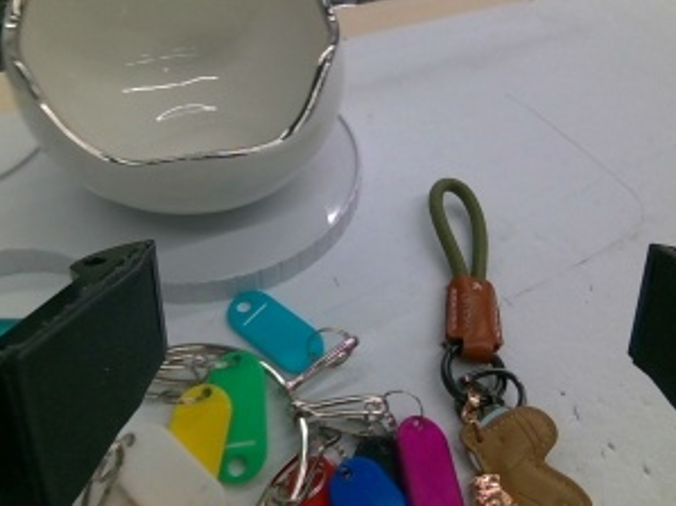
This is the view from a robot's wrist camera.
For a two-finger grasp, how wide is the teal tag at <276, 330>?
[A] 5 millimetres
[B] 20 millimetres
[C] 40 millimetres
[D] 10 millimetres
B
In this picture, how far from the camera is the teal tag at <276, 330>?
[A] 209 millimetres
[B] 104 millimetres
A
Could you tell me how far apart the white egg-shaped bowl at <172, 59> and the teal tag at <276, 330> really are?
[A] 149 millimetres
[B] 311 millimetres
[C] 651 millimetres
A
